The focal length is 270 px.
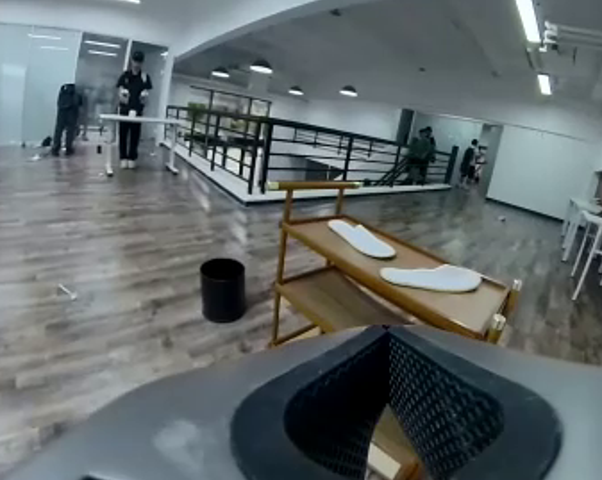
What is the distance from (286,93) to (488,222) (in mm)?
4995

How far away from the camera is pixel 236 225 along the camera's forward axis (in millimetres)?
2592

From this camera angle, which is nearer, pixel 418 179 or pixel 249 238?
pixel 249 238

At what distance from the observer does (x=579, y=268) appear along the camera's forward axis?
216.0cm

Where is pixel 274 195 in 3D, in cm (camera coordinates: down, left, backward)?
(-54.2, 33.9, -339.0)

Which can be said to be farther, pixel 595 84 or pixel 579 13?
pixel 595 84

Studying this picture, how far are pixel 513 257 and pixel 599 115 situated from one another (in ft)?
14.197

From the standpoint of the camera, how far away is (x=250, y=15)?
9.134 feet

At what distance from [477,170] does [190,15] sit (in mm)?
6843

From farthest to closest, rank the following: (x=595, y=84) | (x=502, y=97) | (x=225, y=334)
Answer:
(x=502, y=97) → (x=595, y=84) → (x=225, y=334)

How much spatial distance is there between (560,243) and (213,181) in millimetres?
5404

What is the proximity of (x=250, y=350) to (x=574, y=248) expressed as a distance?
4.499 metres

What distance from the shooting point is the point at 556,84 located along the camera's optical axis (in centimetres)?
316.4

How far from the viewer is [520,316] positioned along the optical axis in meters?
1.482

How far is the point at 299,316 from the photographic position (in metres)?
1.514

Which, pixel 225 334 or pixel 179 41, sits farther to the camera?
pixel 179 41

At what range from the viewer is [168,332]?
1302mm

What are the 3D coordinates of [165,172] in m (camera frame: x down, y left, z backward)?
(-0.974, 2.128, -4.127)

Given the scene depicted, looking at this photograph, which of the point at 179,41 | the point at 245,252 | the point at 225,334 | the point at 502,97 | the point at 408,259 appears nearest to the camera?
the point at 408,259

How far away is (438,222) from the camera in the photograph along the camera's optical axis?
136.58 inches

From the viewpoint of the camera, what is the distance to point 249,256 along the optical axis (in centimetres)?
209.5

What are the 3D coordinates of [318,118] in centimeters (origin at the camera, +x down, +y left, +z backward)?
(-257.1, -29.3, -544.1)

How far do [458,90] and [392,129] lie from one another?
73.51 inches
